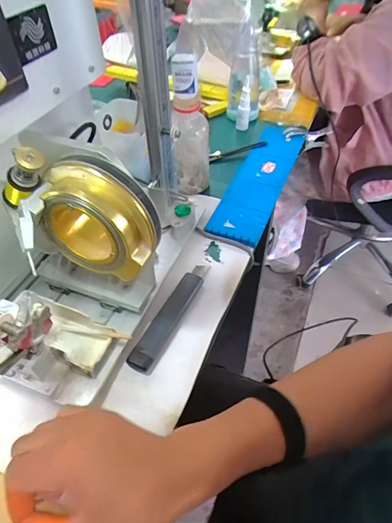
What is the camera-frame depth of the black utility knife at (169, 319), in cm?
44.9
